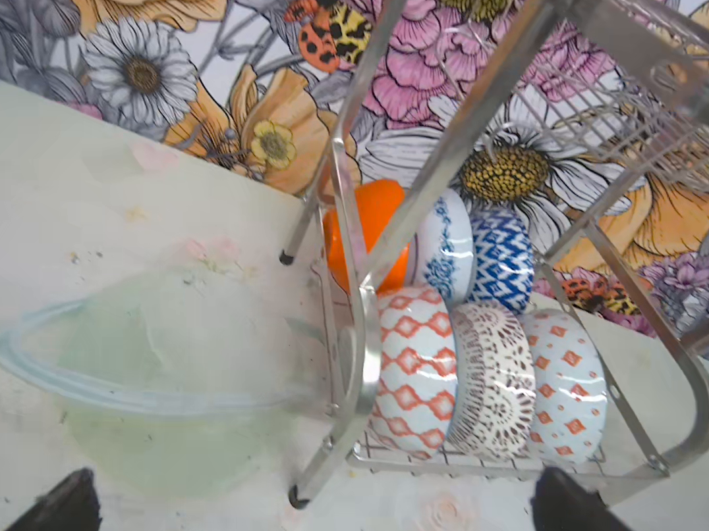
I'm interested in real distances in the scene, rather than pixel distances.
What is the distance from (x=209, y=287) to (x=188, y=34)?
0.863 ft

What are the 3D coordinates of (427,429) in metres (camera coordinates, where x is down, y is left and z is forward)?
(0.094, -0.043, 0.285)

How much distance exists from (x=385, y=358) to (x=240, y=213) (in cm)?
28.5

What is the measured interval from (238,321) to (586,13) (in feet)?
1.116

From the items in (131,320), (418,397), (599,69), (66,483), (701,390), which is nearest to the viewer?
(66,483)

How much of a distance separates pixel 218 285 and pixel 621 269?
0.405m

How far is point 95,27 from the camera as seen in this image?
457mm

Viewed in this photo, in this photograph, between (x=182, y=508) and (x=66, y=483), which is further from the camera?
(x=182, y=508)

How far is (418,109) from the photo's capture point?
0.517 meters

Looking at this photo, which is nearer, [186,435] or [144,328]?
[186,435]

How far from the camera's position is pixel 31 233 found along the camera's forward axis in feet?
1.209

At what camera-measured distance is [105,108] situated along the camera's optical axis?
517mm

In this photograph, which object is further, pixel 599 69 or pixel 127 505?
pixel 599 69

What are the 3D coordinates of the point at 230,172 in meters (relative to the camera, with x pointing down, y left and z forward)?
(-0.110, 0.158, 0.541)

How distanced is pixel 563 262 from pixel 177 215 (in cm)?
53.5

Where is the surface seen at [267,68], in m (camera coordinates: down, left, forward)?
(-0.210, 0.101, 0.487)

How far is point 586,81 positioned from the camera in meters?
0.498

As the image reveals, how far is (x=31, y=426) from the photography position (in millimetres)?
284

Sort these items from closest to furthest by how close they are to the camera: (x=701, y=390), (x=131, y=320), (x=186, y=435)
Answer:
(x=186, y=435), (x=131, y=320), (x=701, y=390)

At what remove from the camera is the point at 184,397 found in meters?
0.343

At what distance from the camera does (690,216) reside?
61.4 cm

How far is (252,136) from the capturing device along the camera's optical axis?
541 millimetres

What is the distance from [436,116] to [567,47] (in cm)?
14.4
